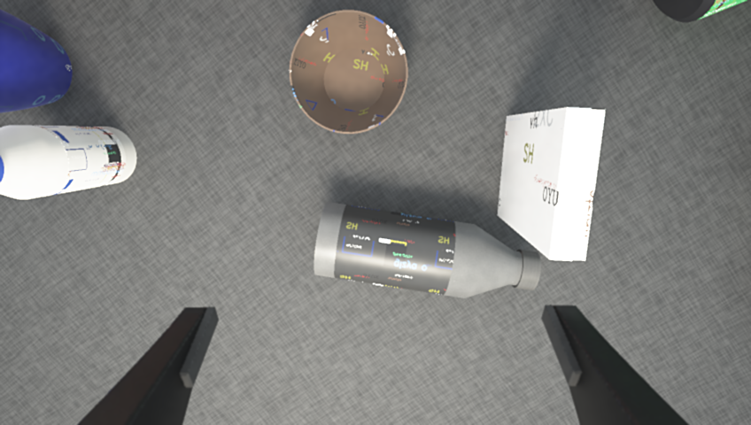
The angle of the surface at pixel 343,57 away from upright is 90°.
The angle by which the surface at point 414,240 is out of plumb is 58°.
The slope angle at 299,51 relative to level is 79°.
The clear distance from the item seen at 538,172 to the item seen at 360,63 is 3.2 inches.
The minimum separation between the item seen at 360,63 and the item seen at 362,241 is 2.1 inches.
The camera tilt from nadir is 11°.
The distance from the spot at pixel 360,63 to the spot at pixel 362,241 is 5.5 inches.
